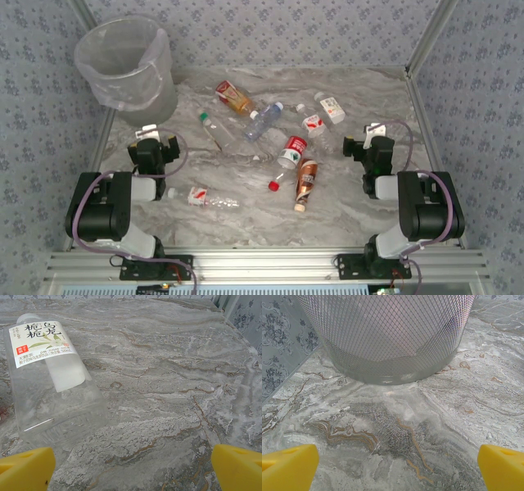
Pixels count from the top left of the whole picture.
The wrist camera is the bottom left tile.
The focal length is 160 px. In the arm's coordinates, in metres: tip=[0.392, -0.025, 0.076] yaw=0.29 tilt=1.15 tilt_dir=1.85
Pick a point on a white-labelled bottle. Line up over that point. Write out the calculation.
White-labelled bottle: pixel (49, 376)
Spot straight below the gripper: (131, 477)
Error right in the picture ≈ -0.077 m
Error up in the picture ≈ 0.076 m
Picture right, in the arm's axes = (cos(yaw), sin(yaw)) = (cos(0.29), sin(0.29)) = (0.958, 0.286)
Picture up, in the arm's axes = (-sin(yaw), cos(yaw)) = (-0.286, 0.958)
Move = error right × picture right + error up × picture up = -0.077 × (0.958, 0.286) + 0.076 × (-0.286, 0.958) = (-0.096, 0.051) m
Target = tip + move = (0.392, -0.025) + (-0.096, 0.051) = (0.296, 0.026) m
Length of the move = √((-0.096)² + 0.051²) = 0.109 m
Lined up before the move (within 0.02 m)? 0.109 ≥ 0.02, so no
